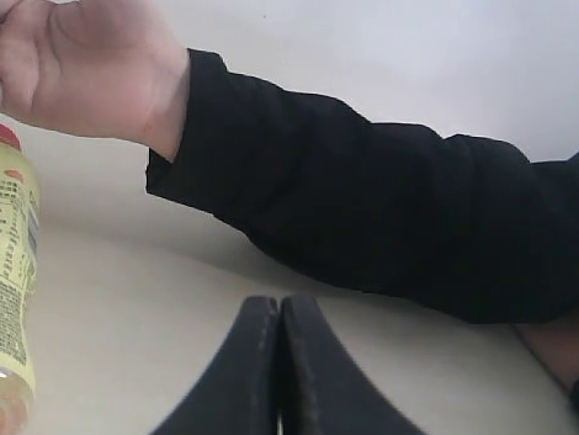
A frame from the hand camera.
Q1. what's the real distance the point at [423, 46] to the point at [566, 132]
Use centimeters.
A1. Close to 21.8 cm.

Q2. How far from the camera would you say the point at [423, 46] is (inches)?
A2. 25.7 in.

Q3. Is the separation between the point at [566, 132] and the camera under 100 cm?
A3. yep

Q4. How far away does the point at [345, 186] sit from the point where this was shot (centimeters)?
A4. Roughly 36.7 cm from the viewpoint.

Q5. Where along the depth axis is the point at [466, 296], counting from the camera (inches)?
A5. It's roughly 16.5 in from the lens.

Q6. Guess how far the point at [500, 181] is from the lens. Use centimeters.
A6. 39.4 cm, roughly.

